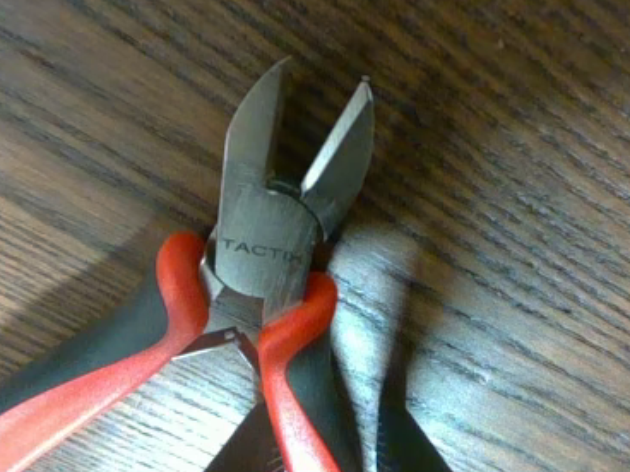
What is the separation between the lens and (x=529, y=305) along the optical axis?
85 millimetres

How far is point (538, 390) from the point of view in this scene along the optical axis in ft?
0.30

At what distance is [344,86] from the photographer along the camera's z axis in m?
0.07

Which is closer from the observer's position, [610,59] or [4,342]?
[610,59]

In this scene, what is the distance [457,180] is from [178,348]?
4.6 centimetres

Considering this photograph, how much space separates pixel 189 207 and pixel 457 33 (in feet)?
0.14

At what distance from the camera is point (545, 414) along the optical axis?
0.10 meters

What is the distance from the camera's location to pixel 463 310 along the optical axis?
85 mm

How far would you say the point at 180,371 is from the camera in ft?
0.30

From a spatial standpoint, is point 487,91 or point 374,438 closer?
point 487,91

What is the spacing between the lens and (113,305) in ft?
0.29

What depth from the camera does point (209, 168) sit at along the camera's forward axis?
0.249 ft

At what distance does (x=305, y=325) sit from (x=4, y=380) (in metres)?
0.06

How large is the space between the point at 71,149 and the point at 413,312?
55 mm

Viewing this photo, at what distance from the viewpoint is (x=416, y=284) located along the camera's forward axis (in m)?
0.08

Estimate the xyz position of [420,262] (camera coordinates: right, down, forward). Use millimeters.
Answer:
(16, 4, 82)

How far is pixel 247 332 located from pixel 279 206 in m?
0.02

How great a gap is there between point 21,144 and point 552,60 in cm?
7.0

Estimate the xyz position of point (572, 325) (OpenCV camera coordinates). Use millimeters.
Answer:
(41, 14, 86)

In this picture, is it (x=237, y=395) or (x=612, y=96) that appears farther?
(x=237, y=395)

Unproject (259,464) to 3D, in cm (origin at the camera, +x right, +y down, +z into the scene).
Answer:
(-0.7, 2.9, 7.1)
